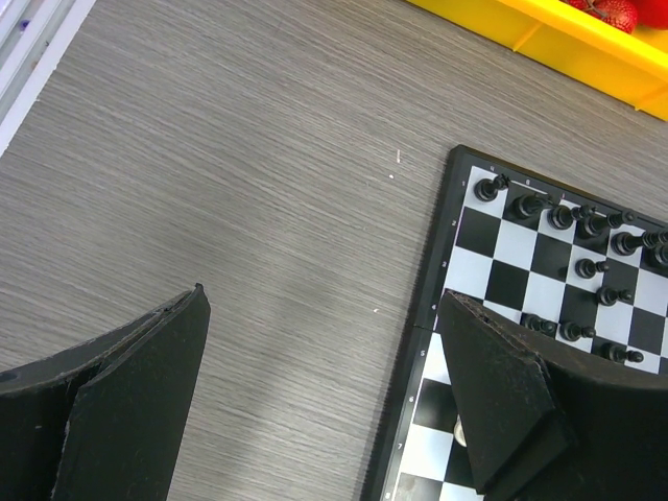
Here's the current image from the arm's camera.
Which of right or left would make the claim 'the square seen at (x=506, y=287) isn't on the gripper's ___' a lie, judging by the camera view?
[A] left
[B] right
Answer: [B]
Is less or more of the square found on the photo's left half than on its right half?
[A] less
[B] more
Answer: [A]
